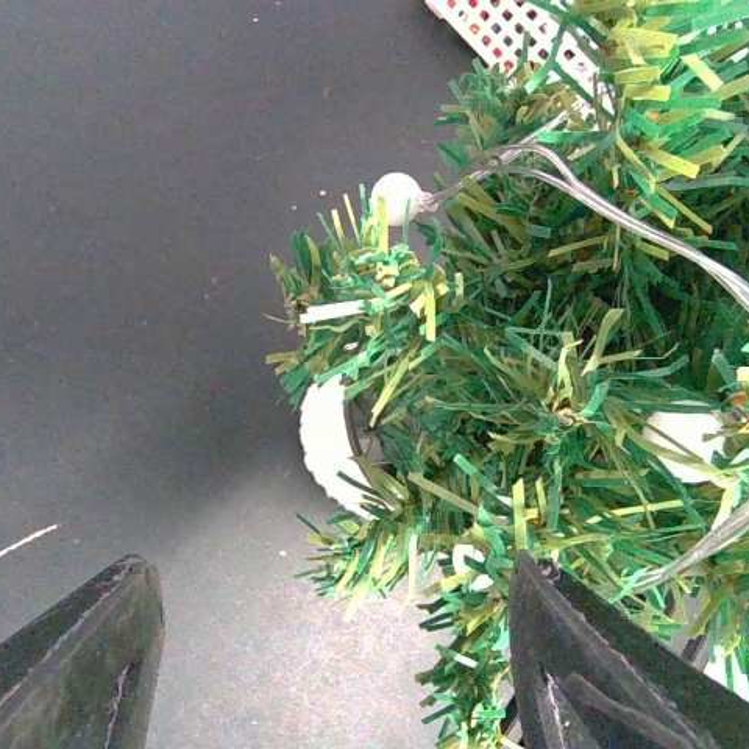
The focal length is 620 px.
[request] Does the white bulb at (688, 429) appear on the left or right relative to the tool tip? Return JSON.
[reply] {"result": "right"}
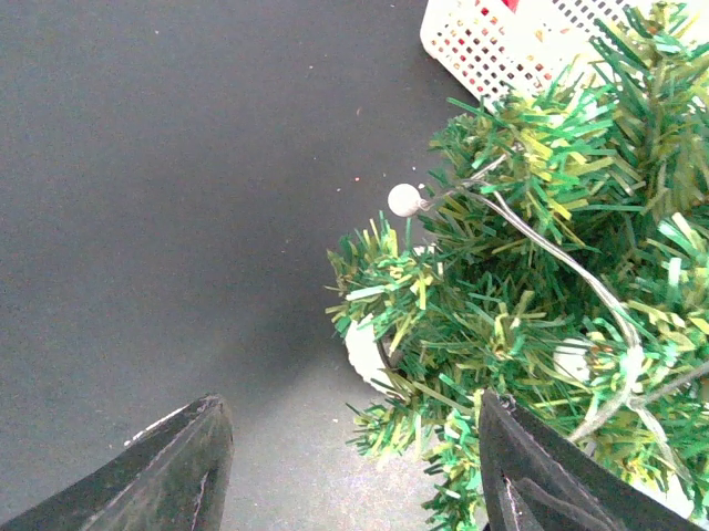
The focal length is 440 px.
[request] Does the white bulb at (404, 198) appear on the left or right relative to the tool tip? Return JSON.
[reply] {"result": "right"}
